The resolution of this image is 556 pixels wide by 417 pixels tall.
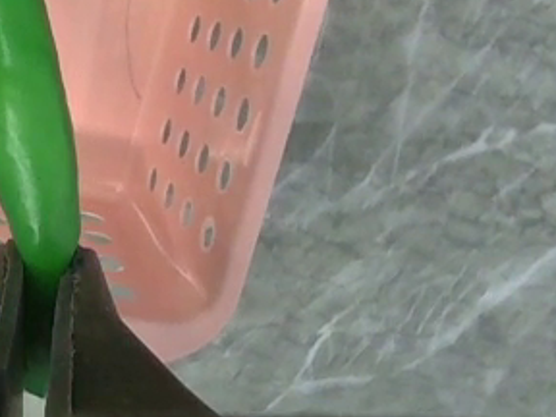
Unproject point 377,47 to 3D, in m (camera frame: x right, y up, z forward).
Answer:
(0.030, 0.052, 0.280)

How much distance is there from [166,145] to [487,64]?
0.392 feet

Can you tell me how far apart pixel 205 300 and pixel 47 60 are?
0.08m

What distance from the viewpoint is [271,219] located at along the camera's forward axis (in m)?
0.28

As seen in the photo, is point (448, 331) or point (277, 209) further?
point (448, 331)

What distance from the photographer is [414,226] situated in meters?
0.30

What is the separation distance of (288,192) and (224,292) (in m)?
0.10

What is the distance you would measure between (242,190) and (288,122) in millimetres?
18

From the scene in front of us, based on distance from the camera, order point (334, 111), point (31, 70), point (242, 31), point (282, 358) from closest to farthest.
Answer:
1. point (31, 70)
2. point (242, 31)
3. point (334, 111)
4. point (282, 358)

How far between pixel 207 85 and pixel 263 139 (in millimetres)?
39

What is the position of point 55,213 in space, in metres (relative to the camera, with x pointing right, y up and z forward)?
(-0.034, -0.001, 0.127)

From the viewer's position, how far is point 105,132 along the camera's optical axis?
254 millimetres

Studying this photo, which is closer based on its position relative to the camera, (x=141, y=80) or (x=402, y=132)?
(x=141, y=80)

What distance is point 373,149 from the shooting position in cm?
29.1

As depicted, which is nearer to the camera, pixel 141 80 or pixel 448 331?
pixel 141 80

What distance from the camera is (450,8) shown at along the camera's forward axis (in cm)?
28.6

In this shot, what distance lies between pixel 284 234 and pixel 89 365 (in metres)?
0.20

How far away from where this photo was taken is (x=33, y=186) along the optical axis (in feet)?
0.41

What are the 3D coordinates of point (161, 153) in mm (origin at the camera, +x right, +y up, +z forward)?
(-34, 16, 239)

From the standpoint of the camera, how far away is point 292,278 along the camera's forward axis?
29.4 cm

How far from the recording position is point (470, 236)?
314 mm

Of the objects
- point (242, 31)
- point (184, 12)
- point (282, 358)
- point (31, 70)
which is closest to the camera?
point (31, 70)

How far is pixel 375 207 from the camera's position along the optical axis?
0.975ft
